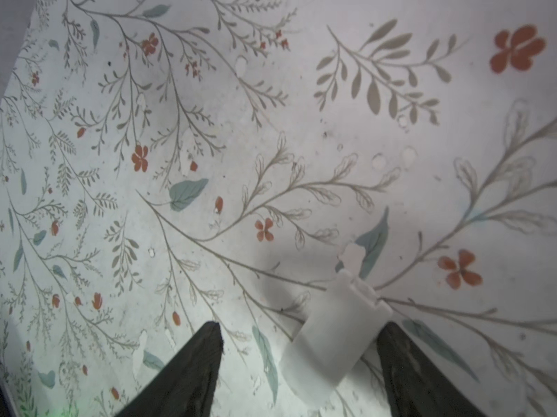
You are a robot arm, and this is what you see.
the small battery cover seen at (334, 339) side relative to gripper (left/right) = right
